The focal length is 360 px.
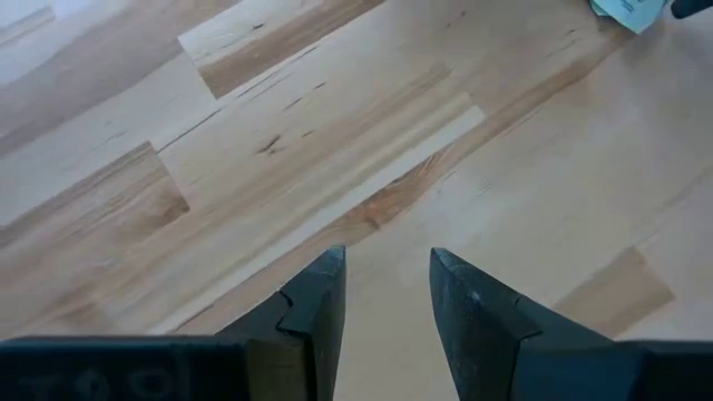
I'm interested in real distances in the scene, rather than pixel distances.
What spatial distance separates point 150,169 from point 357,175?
10.4cm

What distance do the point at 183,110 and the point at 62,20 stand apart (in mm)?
87

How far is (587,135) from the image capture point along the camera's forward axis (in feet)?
0.624

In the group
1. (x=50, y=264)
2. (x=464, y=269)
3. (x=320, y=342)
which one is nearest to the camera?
(x=320, y=342)

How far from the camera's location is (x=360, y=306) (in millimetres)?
171

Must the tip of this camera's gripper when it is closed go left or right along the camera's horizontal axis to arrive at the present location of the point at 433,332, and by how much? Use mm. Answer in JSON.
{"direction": "right", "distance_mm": 25}

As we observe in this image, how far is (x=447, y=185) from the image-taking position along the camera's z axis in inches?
7.22

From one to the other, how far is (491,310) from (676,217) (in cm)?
17.9

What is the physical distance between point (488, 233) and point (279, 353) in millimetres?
153

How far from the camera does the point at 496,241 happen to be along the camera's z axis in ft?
0.586

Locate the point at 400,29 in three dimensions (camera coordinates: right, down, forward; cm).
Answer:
(2.3, -9.7, 19.9)

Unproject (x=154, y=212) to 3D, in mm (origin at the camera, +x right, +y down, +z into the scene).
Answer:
(-101, 4, 178)

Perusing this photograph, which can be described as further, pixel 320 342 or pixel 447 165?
pixel 447 165

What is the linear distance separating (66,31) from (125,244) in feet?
0.406

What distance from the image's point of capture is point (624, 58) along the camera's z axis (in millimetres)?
199

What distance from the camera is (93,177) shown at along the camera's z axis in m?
0.180

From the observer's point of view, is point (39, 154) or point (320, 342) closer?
point (320, 342)

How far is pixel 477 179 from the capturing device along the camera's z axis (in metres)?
0.184

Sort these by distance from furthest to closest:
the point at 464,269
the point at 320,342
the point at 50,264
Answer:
the point at 50,264, the point at 464,269, the point at 320,342

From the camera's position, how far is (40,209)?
6.95 inches

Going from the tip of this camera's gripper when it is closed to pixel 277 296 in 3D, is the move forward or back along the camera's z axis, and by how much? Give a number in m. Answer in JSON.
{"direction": "back", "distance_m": 0.036}

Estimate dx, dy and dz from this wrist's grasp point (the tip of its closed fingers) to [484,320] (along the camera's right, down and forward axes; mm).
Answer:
(15, 4, -38)

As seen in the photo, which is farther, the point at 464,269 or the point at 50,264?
the point at 50,264

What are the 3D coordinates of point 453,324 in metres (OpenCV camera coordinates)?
(0.023, 0.029, 0.088)

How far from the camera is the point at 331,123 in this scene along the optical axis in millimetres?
188

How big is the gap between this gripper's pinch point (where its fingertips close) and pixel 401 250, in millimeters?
68

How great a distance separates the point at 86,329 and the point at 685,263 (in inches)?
11.52
